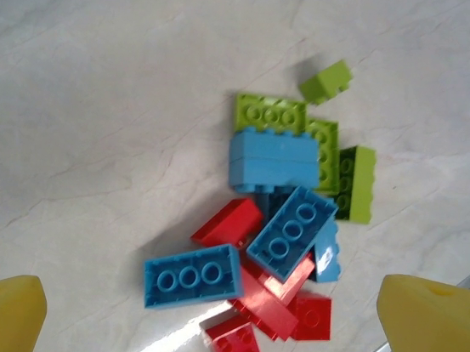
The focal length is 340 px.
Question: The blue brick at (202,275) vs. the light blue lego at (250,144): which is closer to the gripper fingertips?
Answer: The blue brick.

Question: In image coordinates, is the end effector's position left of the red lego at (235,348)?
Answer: Yep.

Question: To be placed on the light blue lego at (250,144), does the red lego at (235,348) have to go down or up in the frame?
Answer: Up.

